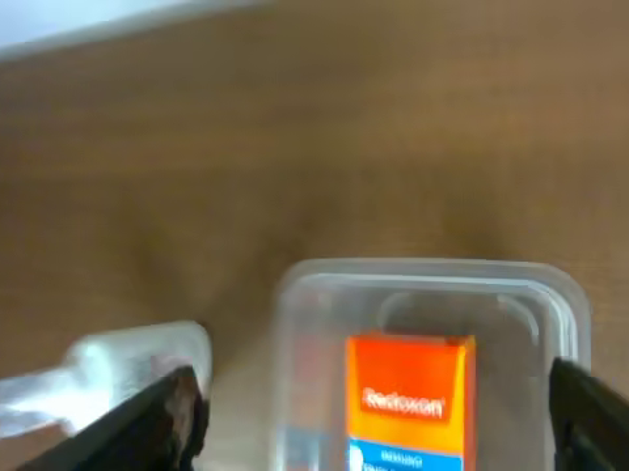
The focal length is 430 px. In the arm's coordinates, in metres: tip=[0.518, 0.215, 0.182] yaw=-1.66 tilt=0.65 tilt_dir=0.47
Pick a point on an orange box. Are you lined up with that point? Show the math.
Orange box: pixel (408, 372)
Going straight down, the gripper lands at: (468, 320)
Error right in the picture ≈ -0.016 m
Error up in the picture ≈ -0.016 m
Picture right, in the arm's axes = (cos(yaw), sin(yaw)) = (cos(-1.66), sin(-1.66)) = (-0.089, -0.996)
Picture up, in the arm's axes = (-sin(yaw), cos(yaw)) = (0.996, -0.089)
Move = error right × picture right + error up × picture up = -0.016 × (-0.089, -0.996) + (-0.016) × (0.996, -0.089) = (-0.015, 0.017) m
New position = tip + move = (0.518, 0.215) + (-0.015, 0.017) = (0.503, 0.232) m
Length of the move = √((-0.015)² + 0.017²) = 0.023 m
Lined up (within 0.02 m)? 0.023 ≥ 0.02, so no
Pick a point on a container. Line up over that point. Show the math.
Container: pixel (513, 302)
Going straight down, the gripper lands at: (468, 320)
Error right in the picture ≈ 0.027 m
Error up in the picture ≈ 0.011 m
Picture right, in the arm's axes = (cos(yaw), sin(yaw)) = (cos(-1.66), sin(-1.66)) = (-0.089, -0.996)
Picture up, in the arm's axes = (-sin(yaw), cos(yaw)) = (0.996, -0.089)
Move = error right × picture right + error up × picture up = 0.027 × (-0.089, -0.996) + 0.011 × (0.996, -0.089) = (0.009, -0.028) m
New position = tip + move = (0.518, 0.215) + (0.009, -0.028) = (0.527, 0.187) m
Length of the move = √(0.009² + (-0.028)²) = 0.029 m
Already lined up (within 0.02 m)? 0.029 ≥ 0.02, so no
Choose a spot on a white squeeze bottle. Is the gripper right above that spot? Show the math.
White squeeze bottle: pixel (117, 360)
Going straight down, the gripper lands at: (468, 320)
Error right in the picture ≈ -0.213 m
Error up in the picture ≈ -0.028 m
Picture right, in the arm's axes = (cos(yaw), sin(yaw)) = (cos(-1.66), sin(-1.66)) = (-0.089, -0.996)
Picture up, in the arm's axes = (-sin(yaw), cos(yaw)) = (0.996, -0.089)
Move = error right × picture right + error up × picture up = -0.213 × (-0.089, -0.996) + (-0.028) × (0.996, -0.089) = (-0.009, 0.215) m
New position = tip + move = (0.518, 0.215) + (-0.009, 0.215) = (0.509, 0.430) m
Length of the move = √((-0.009)² + 0.215²) = 0.215 m
Lined up (within 0.02 m)? 0.215 ≥ 0.02, so no
